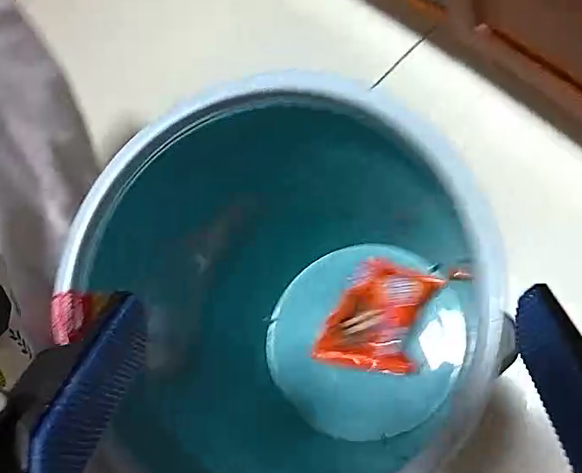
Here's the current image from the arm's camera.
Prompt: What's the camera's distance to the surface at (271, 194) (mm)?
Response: 377 mm

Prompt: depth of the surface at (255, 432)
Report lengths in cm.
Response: 37.6 cm

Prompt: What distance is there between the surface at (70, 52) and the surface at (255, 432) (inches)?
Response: 39.6 in

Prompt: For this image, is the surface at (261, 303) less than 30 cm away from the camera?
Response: No

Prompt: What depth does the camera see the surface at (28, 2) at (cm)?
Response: 122.4 cm

